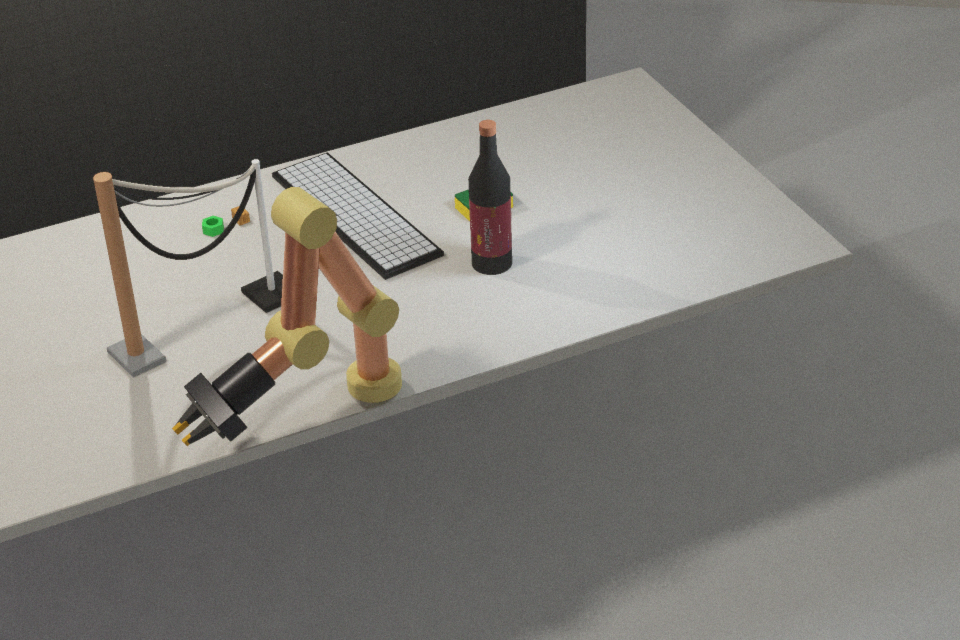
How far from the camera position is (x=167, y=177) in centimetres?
379.6

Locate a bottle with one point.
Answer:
(490, 207)

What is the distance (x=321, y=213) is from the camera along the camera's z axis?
105.18 inches

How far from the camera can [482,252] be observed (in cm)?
321.7

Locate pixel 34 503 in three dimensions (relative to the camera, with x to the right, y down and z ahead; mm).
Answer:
(-708, 292, 2792)

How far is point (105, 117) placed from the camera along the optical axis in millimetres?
3652

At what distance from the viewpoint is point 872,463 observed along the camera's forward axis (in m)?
3.74

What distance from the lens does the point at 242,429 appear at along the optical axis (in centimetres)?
275.3

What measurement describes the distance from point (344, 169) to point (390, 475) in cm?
68.0

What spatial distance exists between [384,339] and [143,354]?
1.483 ft

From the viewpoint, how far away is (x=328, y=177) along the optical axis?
137.56 inches

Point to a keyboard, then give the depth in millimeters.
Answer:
(362, 216), 3380 millimeters

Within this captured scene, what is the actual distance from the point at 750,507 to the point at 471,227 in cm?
91.3

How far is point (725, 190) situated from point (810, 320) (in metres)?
0.80

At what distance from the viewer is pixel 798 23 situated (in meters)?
5.30

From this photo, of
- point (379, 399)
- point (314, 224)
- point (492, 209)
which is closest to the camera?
point (314, 224)

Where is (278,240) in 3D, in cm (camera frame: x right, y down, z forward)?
(-38.5, -15.2, 335.4)

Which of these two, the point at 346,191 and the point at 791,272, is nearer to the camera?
the point at 791,272

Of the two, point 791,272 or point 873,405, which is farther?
point 873,405
